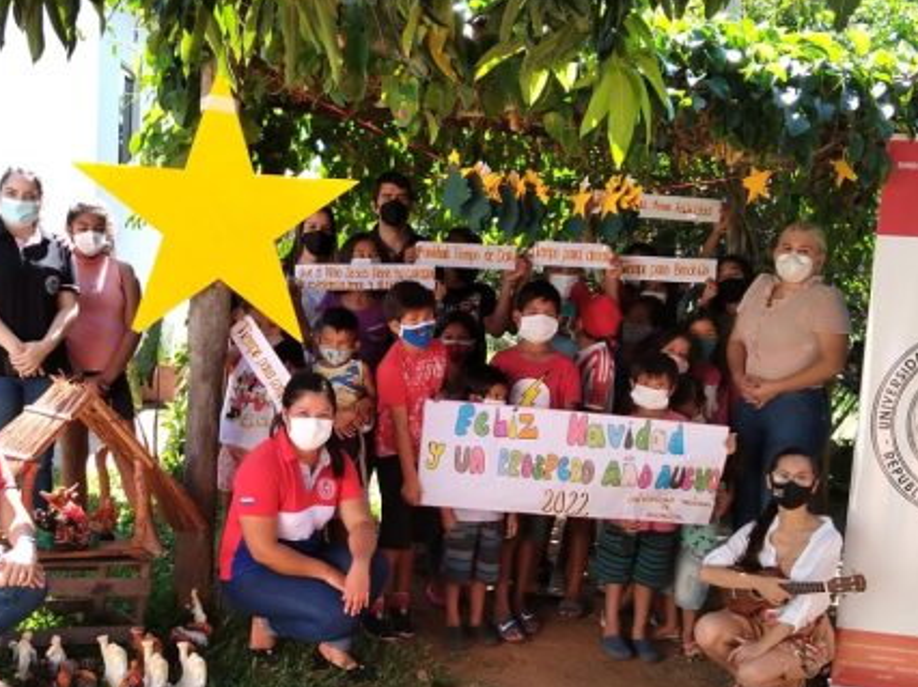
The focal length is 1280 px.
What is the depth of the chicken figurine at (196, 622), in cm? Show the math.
Opposite edges: (199, 591), (177, 639)
True size ≈ 21.1 cm
Size in the image = √((199 - 177)² + (639 - 591)²) = 53 px
Distance from the camera = focal length × true size / size in the image = 1280 × 21.1 / 53 = 509.6 cm
